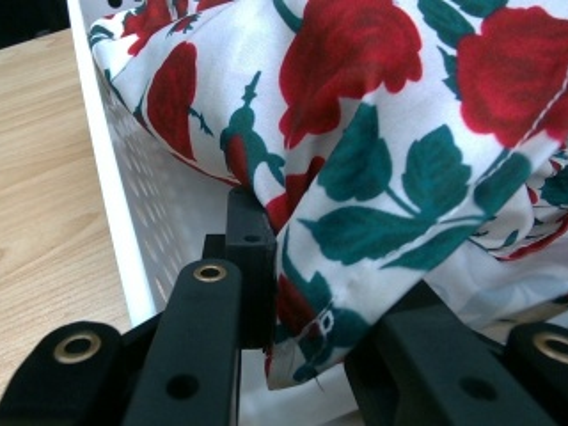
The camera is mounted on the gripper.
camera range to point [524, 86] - 2.6 in.
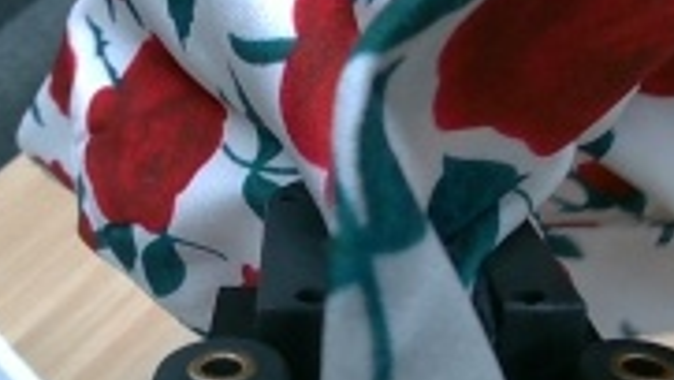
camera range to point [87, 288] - 14.7 in.
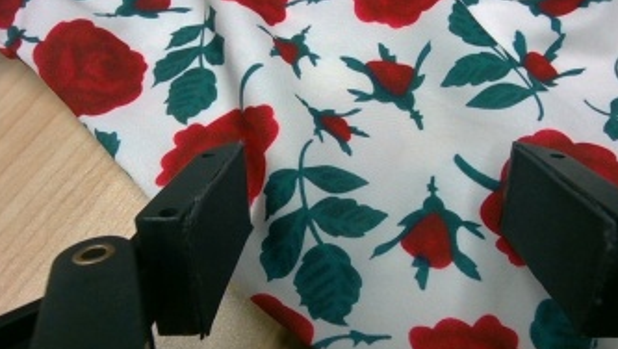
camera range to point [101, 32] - 5.2 in.
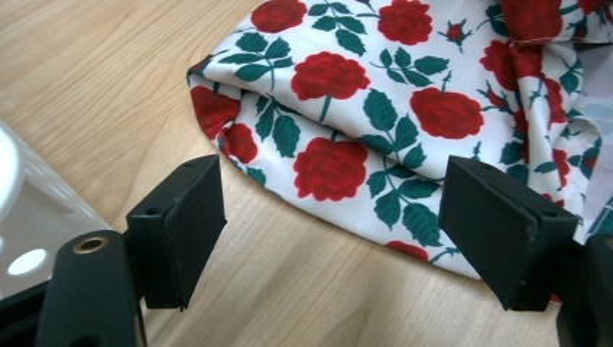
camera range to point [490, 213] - 2.9 in.
